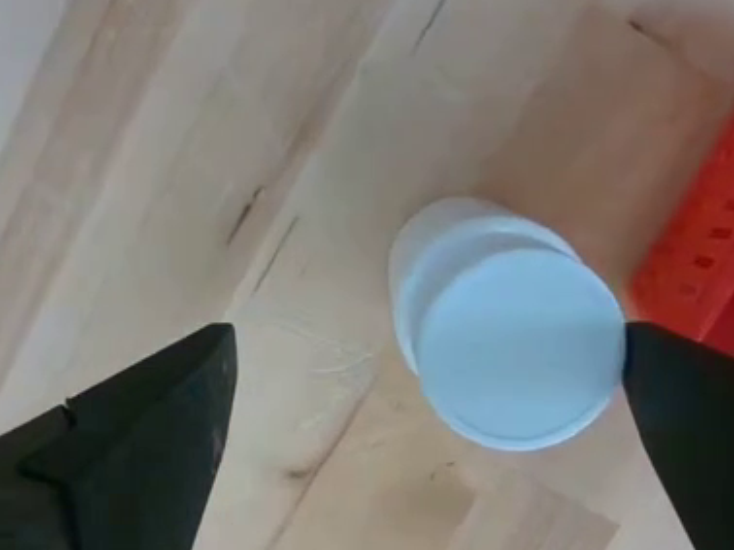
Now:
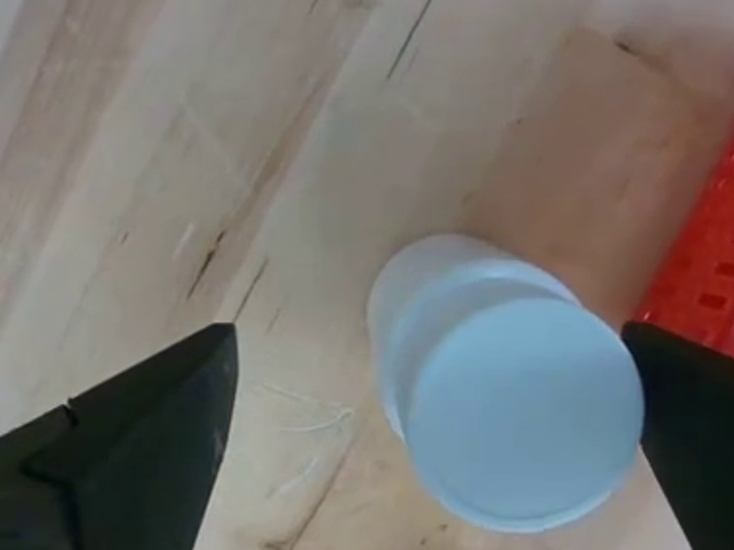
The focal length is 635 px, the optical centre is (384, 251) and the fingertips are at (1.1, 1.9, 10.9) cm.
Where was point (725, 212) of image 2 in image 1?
[721, 182]
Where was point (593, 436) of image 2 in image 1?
[575, 371]
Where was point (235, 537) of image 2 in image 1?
[261, 468]
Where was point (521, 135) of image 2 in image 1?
[538, 105]
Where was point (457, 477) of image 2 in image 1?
[468, 400]
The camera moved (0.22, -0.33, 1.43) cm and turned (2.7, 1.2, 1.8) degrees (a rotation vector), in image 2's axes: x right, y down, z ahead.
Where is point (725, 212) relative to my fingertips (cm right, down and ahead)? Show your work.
In image 1: (721, 182)
Lens distortion: small
With the camera's turn undone = (721, 182) rotated by (-2.7, -1.2, -1.8) degrees = (701, 203)
Shift in x = 701 − 725 = -24 px
Pixels from centre = 701 − 384 = 317 px
Depth = (focal length × move right − pixels from centre × move ahead) ÷ shift = (635 × 0.22 − 317 × 1.43) ÷ (-24) = (139.7 − 453.31) ÷ (-24) = -313.61 ÷ (-24) = 13.1 cm
Right of the camera = (x − centre x) × depth ÷ focal length = (725 − 384) × 13.1 ÷ 635 = 7.0 cm
Down from the camera = (y − centre y) × depth ÷ focal length = (212 − 251) × 13.1 ÷ 635 = -0.8 cm
Offset = (right, down, depth) − fingertips = (7.0, -0.8, 13.1) − (1.1, 1.9, 10.9) = (5.9, -2.7, 2.2) cm
Between the fingers? no
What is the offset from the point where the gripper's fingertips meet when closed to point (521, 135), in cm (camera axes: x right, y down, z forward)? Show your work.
In image 1: (538, 105)
Lens distortion: small
With the camera's turn undone = (538, 105) rotated by (-2.7, -1.2, -1.8) degrees = (518, 132)
Shift in x = 518 − 521 = -3 px, too small to triangulate
Depth by eye ≈ 15.7 cm
Right of the camera = (x − centre x) × depth ÷ focal length = (521 − 384) × 15.7 ÷ 635 = 3.4 cm
Down from the camera = (y − centre y) × depth ÷ focal length = (135 − 251) × 15.7 ÷ 635 = -2.9 cm
Offset = (right, down, depth) − fingertips = (3.4, -2.9, 15.7) − (1.1, 1.9, 10.9) = (2.3, -4.8, 4.8) cm
Between the fingers? no
